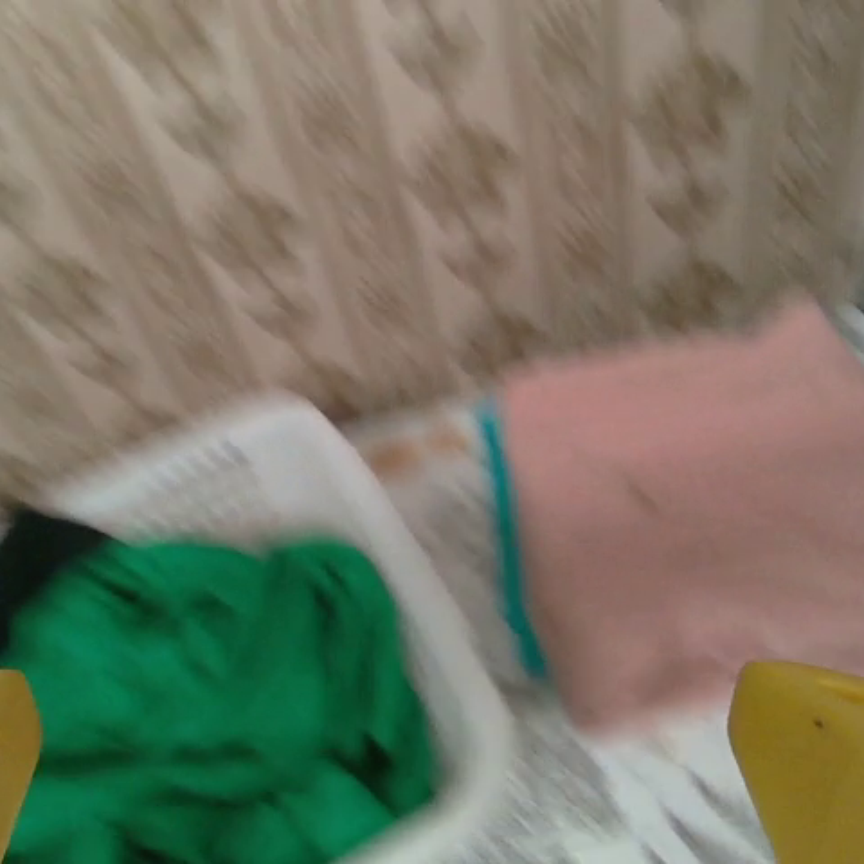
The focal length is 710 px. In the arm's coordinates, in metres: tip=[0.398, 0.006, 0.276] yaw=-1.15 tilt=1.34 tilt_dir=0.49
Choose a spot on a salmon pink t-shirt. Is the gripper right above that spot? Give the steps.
Salmon pink t-shirt: pixel (697, 524)
Where the gripper would land: below the image
Offset right in the image ≈ 0.099 m
Offset up in the image ≈ 0.179 m
Image right, in the arm's axes = (cos(yaw), sin(yaw)) = (cos(-1.15), sin(-1.15)) = (0.408, -0.913)
Image up, in the arm's axes = (-sin(yaw), cos(yaw)) = (0.913, 0.408)
Move = offset right · image right + offset up · image up = 0.099 · (0.408, -0.913) + 0.179 · (0.913, 0.408) = (0.204, -0.017) m
New position = tip + move = (0.398, 0.006) + (0.204, -0.017) = (0.602, -0.011) m
Distance to move = √(0.204² + (-0.017)²) = 0.205 m
Lined up (within 0.02 m)? 0.205 ≥ 0.02, so no
